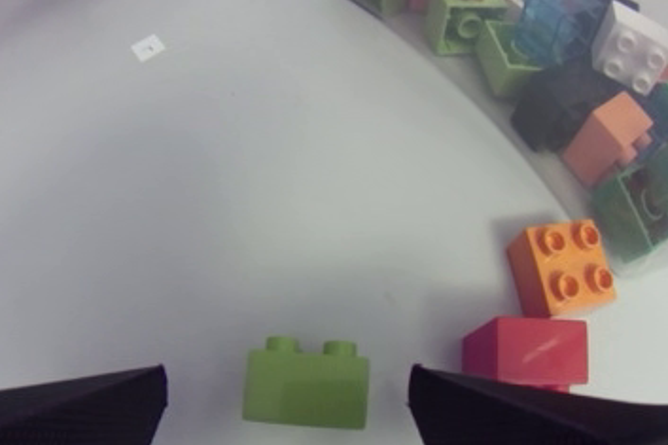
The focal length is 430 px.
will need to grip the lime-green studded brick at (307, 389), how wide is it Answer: My estimate is 1.9 cm.
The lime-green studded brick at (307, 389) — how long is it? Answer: around 3.1 cm
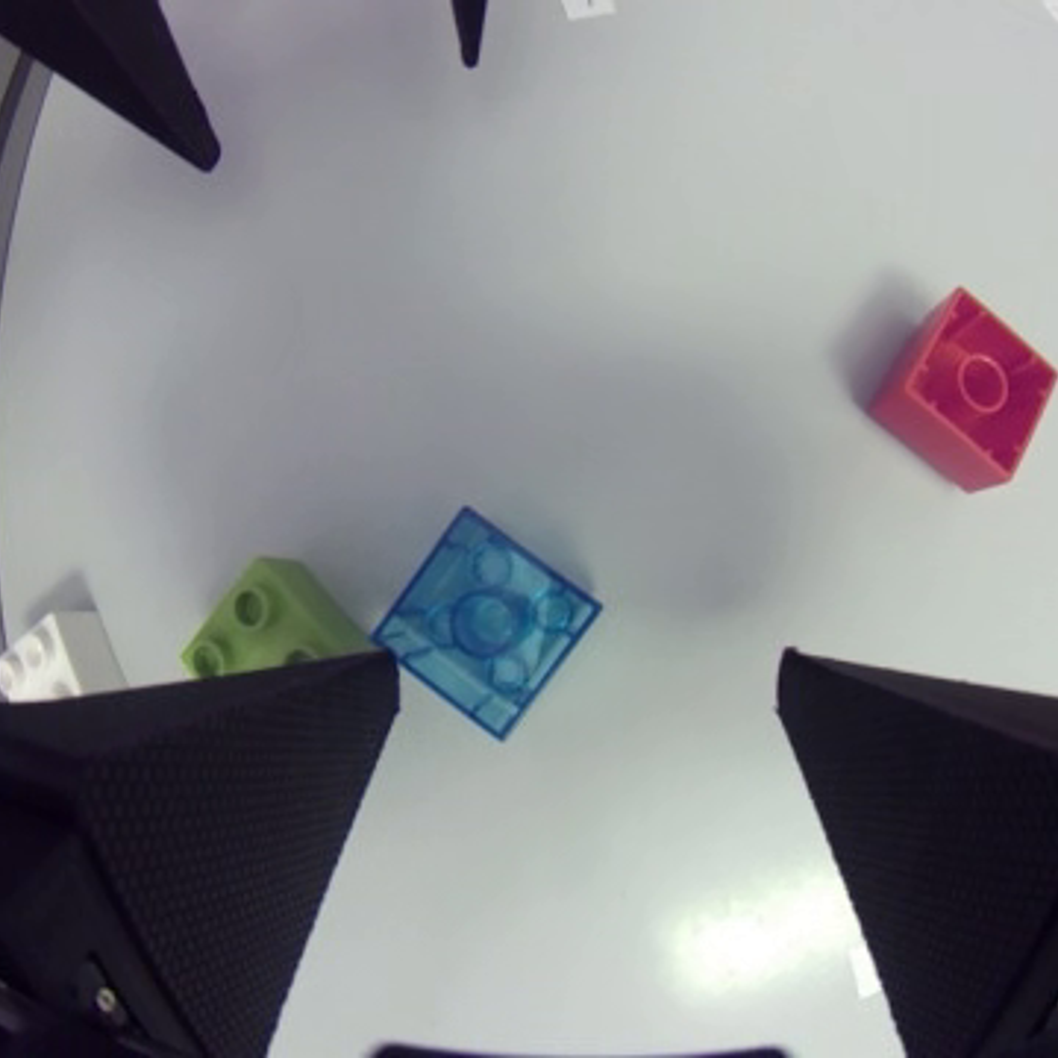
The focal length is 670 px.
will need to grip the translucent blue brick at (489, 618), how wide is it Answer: My estimate is 3.1 cm.
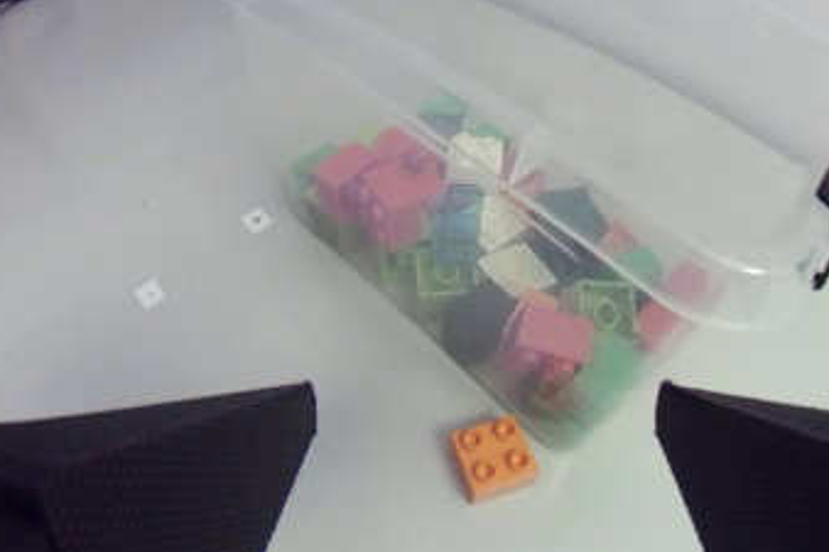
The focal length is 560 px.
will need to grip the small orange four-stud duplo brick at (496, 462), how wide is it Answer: My estimate is 3.1 cm.
